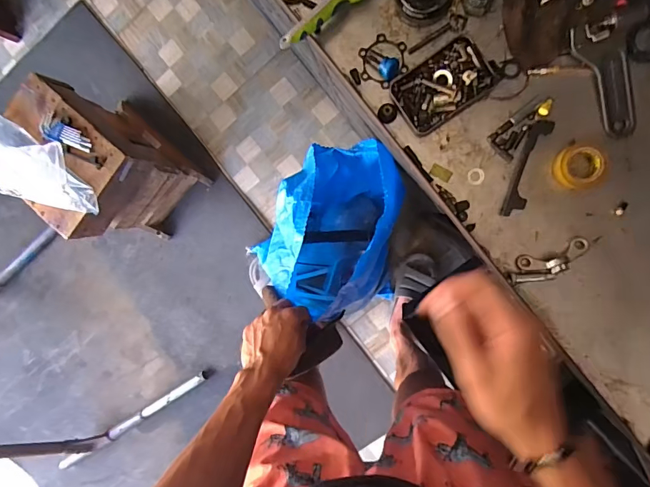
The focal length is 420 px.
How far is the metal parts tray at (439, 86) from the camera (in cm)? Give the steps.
Edges: (407, 123), (495, 61)
Physical span ~ 10.2 cm
Span in the image = sqrt((495 - 407)**2 + (123 - 61)**2) = 108 px
Depth = focal length * physical span / span in the image = 420 * 10.2 / 108 = 39.7 cm
